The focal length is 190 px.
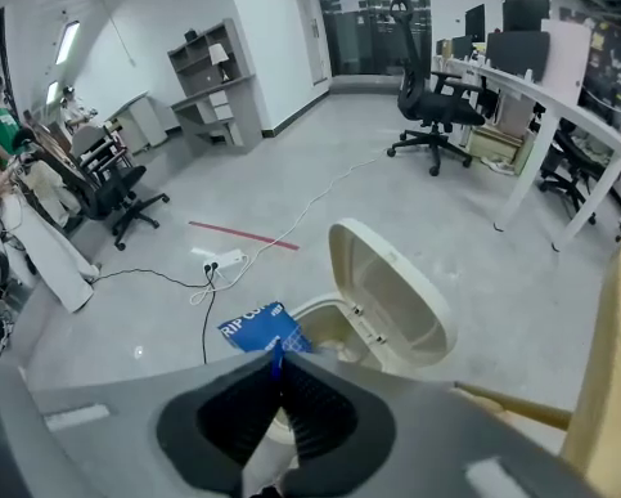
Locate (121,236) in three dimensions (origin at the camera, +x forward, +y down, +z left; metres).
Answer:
(1.180, -0.127, 1.575)

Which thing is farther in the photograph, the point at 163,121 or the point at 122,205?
the point at 163,121

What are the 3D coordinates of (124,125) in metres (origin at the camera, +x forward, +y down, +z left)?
(1.855, -1.953, 2.732)

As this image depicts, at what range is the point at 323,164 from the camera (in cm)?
148.2

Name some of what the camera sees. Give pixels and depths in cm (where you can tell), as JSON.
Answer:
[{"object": "bin", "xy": [385, 287], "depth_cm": 19.4}, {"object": "blue wrapper", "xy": [257, 324]}]

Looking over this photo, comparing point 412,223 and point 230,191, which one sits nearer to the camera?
point 412,223

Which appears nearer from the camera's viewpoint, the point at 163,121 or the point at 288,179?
the point at 288,179

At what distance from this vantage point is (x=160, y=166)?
1.870 metres

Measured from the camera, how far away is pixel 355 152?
154.6 centimetres

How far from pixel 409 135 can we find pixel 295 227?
1.492 m

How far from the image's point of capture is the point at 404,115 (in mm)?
1211

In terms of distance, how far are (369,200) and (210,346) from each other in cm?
115.1

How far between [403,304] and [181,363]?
92.0 cm

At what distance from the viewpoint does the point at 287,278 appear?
88.5cm

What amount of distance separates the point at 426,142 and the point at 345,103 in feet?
6.247

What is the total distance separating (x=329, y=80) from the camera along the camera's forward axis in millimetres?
3089

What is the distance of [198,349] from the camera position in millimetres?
697

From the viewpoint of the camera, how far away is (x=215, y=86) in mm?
1359
